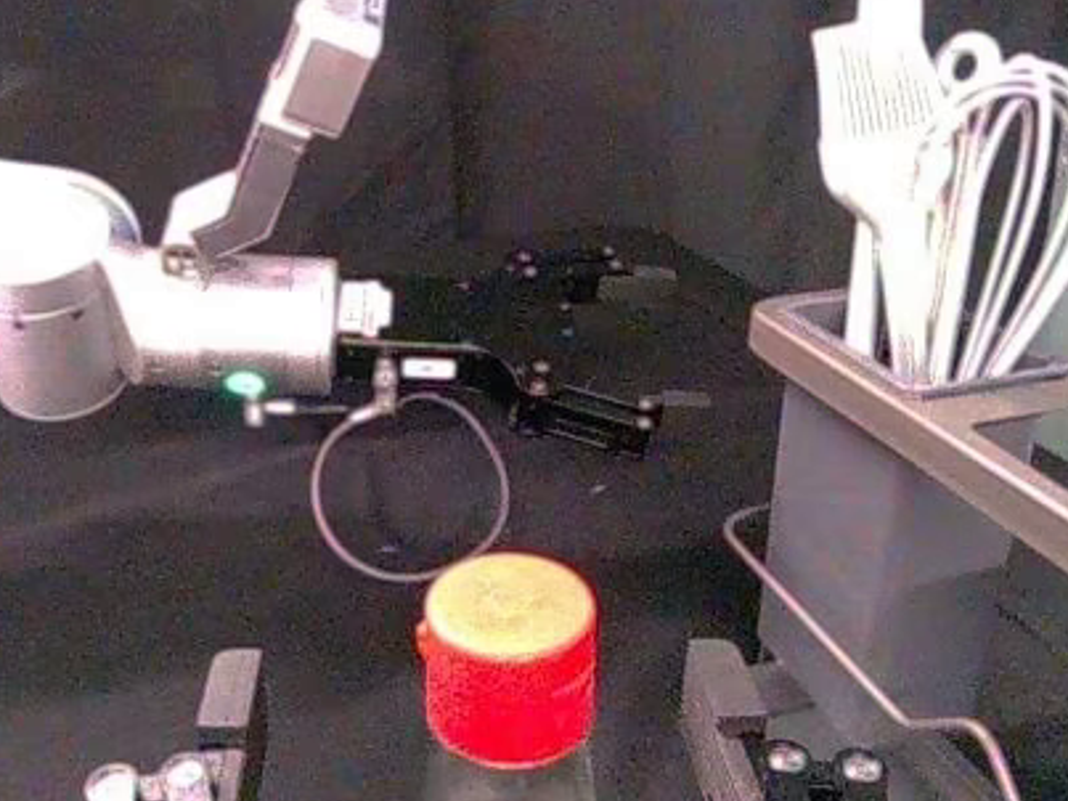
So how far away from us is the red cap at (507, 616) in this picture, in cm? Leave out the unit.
17.0
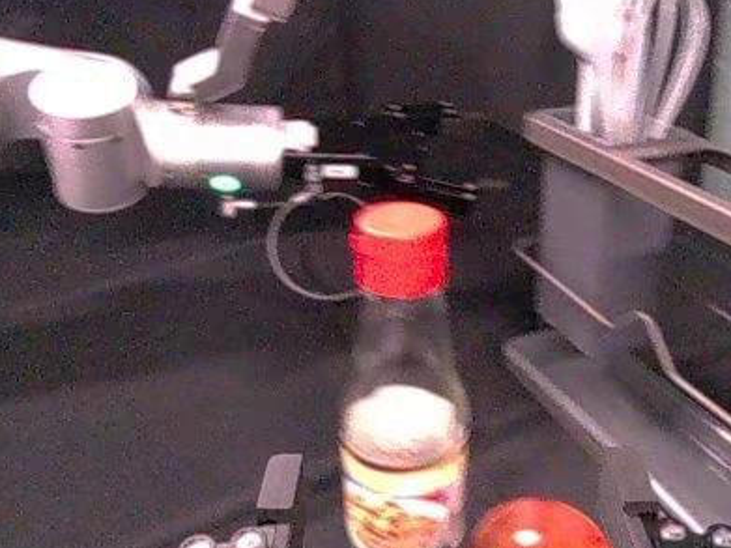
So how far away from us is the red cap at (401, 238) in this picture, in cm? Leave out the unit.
23.1
